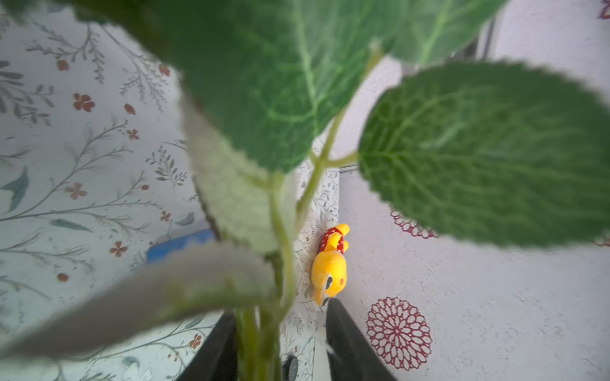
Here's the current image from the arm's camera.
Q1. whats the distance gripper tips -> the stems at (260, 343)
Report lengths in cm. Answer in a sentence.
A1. Distance from the claw tips to the stems at (260, 343) is estimated at 3.4 cm.

